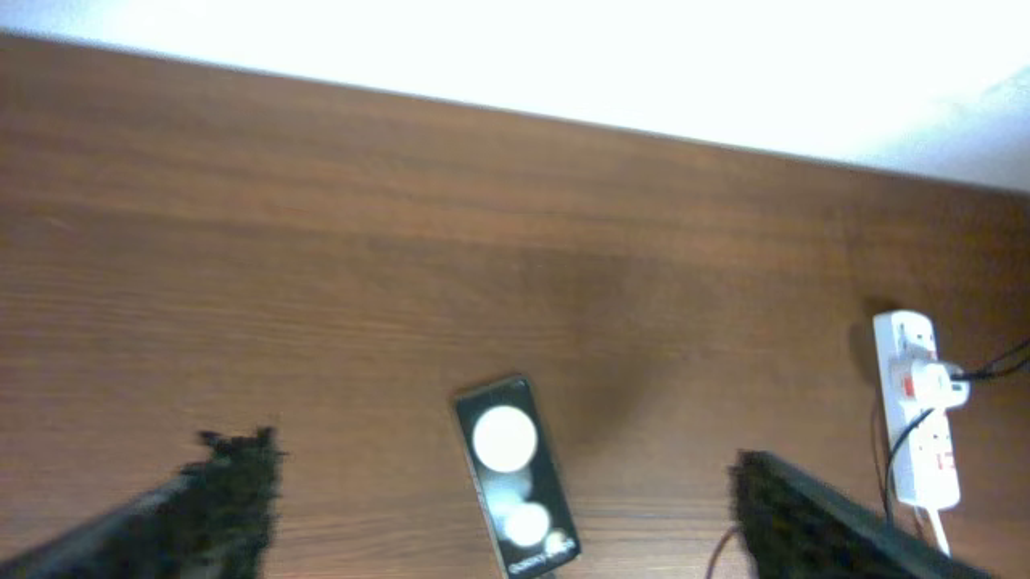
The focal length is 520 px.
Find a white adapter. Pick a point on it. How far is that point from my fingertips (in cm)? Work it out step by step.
Where the fingertips would meet: at (511, 475), depth: about 9.5 cm
White adapter: at (918, 385), depth: about 53.3 cm
Ahead = object depth - fingertip depth = 53.3 - 9.5 = 43.8 cm
Right of the fingertips: about 41.5 cm
Down from the fingertips: about 6.4 cm
Straight-line distance = sqrt(ahead^2 + right^2 + down^2) = sqrt(43.8^2 + 41.5^2 + 6.4^2) = 60.7 cm
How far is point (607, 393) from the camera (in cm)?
49.8
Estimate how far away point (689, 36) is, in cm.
43.6
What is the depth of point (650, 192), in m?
0.563
